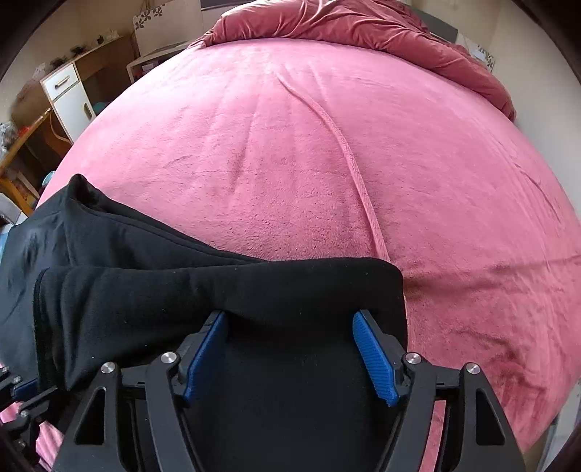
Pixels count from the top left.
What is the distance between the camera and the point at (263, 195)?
Approximately 16.7 cm

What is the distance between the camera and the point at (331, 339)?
Approximately 10.8 cm

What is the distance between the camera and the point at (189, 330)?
Approximately 10.2 cm

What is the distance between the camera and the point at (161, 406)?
Approximately 4.6 cm

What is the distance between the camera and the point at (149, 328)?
Approximately 9.4 cm

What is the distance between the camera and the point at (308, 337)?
Approximately 10.7 cm

